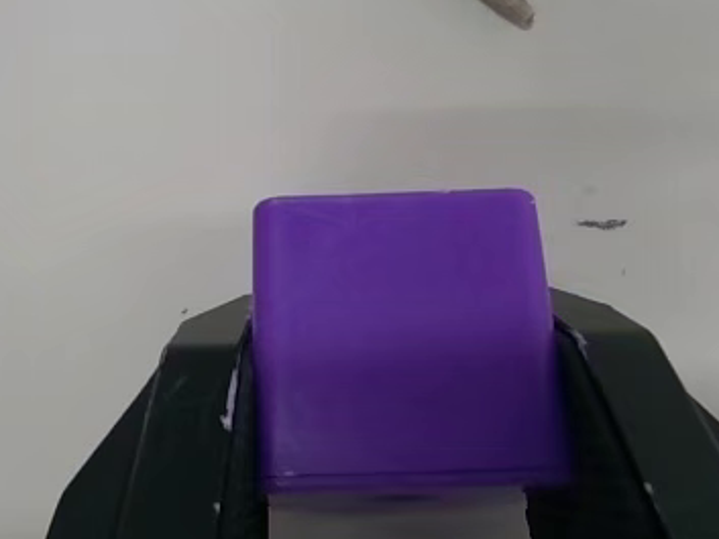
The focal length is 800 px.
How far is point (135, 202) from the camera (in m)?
0.115
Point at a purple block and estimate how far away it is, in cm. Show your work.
Location: (402, 322)
Edges: (401, 193), (414, 489)
Span in the image = √((414 - 401)² + (489 - 193)²) = 296 px
Actual span ≈ 2.9 cm
Distance = focal length · actual span / span in the image = 800 · 2.9 / 296 = 7.8 cm
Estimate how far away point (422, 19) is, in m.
0.127
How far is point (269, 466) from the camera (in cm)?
7.3
